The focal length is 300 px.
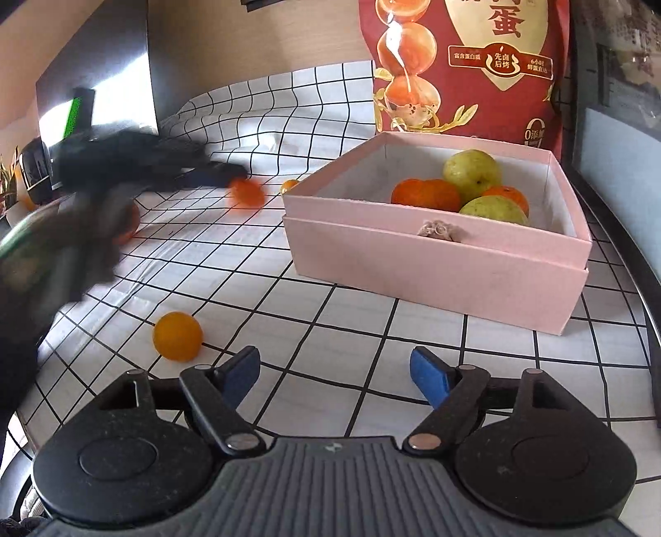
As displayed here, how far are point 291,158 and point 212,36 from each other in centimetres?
33.2

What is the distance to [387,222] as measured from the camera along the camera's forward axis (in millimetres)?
174

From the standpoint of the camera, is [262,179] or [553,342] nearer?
[553,342]

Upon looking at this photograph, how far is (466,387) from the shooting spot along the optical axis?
0.251 ft

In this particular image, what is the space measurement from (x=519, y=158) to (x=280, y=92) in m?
0.402

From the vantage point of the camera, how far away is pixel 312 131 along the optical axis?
43.7 centimetres

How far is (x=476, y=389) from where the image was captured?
7.4 cm

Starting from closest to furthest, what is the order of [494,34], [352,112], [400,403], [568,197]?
[400,403] → [568,197] → [494,34] → [352,112]

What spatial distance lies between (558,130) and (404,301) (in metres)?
0.278

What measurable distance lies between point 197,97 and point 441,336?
625mm

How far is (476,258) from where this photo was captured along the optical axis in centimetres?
15.6

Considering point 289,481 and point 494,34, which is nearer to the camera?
point 289,481

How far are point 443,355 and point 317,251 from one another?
4.33 inches

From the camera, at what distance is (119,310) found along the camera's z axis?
23.8 centimetres

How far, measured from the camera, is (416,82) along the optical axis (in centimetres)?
29.7

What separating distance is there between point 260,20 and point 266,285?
0.479 metres

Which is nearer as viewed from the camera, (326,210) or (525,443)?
(525,443)

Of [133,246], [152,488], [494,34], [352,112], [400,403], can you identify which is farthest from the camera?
[352,112]

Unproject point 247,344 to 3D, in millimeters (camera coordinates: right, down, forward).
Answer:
(-56, 44, 190)

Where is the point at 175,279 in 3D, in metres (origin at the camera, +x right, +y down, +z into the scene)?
(-0.150, 0.003, 0.265)

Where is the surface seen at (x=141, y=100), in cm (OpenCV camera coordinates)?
(-34.5, -31.4, 40.6)

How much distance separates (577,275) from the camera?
126 mm

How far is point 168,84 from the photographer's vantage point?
515mm
